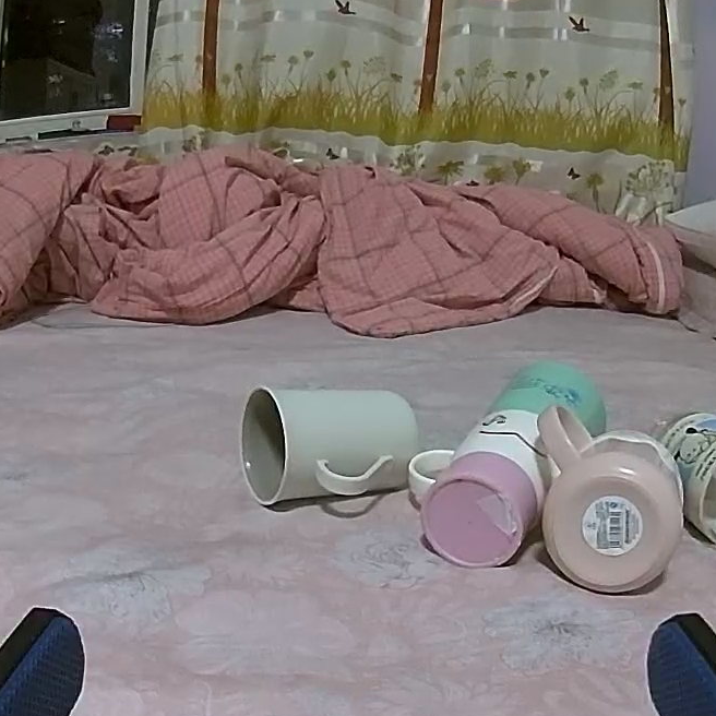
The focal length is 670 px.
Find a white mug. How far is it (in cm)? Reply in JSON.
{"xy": [337, 444], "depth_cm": 45.4}
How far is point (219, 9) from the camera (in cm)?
123.5
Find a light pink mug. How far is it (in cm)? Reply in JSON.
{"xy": [616, 512], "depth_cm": 35.6}
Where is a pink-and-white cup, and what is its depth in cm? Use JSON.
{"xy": [479, 506], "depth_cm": 39.0}
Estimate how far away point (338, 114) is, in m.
1.313
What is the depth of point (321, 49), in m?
1.243
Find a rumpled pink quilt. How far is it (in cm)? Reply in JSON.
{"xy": [245, 245], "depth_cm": 106.3}
